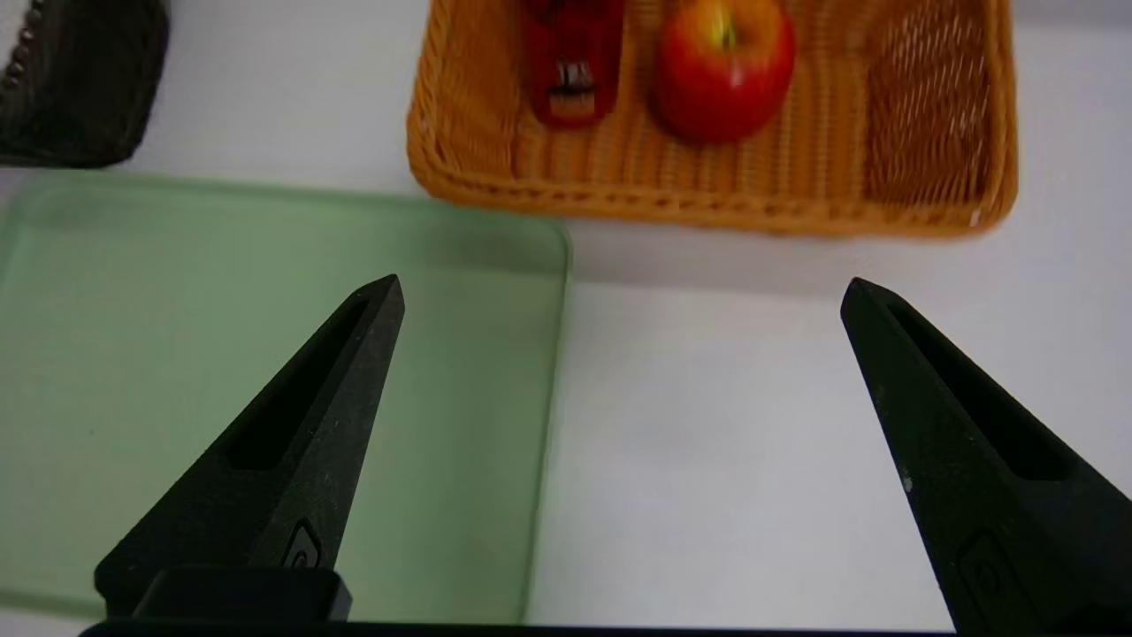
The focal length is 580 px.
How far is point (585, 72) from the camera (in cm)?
30.9
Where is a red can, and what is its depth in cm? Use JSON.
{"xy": [571, 54], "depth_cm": 29.7}
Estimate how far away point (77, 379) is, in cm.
35.8
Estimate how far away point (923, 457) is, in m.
0.089
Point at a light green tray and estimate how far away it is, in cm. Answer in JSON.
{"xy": [264, 264], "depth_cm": 37.3}
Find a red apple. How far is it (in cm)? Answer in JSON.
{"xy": [723, 76], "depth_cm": 30.2}
